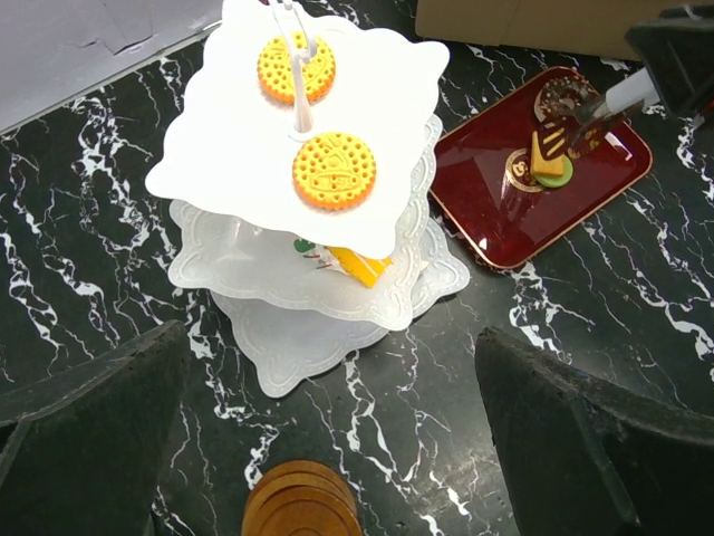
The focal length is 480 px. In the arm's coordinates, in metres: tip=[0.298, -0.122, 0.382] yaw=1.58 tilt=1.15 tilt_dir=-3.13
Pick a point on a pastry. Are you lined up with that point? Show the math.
Pastry: pixel (335, 164)
Where the gripper would land, going straight down: (331, 384)
Offset right in the picture ≈ 0.002 m
Offset up in the picture ≈ 0.110 m
Picture right, in the arm's axes = (cos(yaw), sin(yaw)) = (cos(1.58), sin(1.58)) = (-0.009, 1.000)
Picture up, in the arm's axes = (-sin(yaw), cos(yaw)) = (-1.000, -0.009)
Move = offset right * picture right + offset up * picture up = 0.002 * (-0.009, 1.000) + 0.110 * (-1.000, -0.009) = (-0.110, 0.001) m
Goal = tip + move = (0.298, -0.122) + (-0.110, 0.001) = (0.188, -0.121) m
Distance to move = sqrt((-0.110)^2 + 0.001^2) = 0.110 m
Lined up (within 0.02 m)? 0.110 >= 0.02, so no
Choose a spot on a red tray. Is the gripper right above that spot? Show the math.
Red tray: pixel (509, 214)
Where the gripper would land, going straight down: (331, 384)
Offset right in the picture ≈ 0.200 m
Offset up in the picture ≈ 0.186 m
Picture right, in the arm's axes = (cos(yaw), sin(yaw)) = (cos(1.58), sin(1.58)) = (-0.009, 1.000)
Picture up, in the arm's axes = (-sin(yaw), cos(yaw)) = (-1.000, -0.009)
Move = offset right * picture right + offset up * picture up = 0.200 * (-0.009, 1.000) + 0.186 * (-1.000, -0.009) = (-0.188, 0.198) m
Goal = tip + move = (0.298, -0.122) + (-0.188, 0.198) = (0.110, 0.076) m
Distance to move = sqrt((-0.188)^2 + 0.198^2) = 0.273 m
Lined up (within 0.02 m)? 0.273 >= 0.02, so no
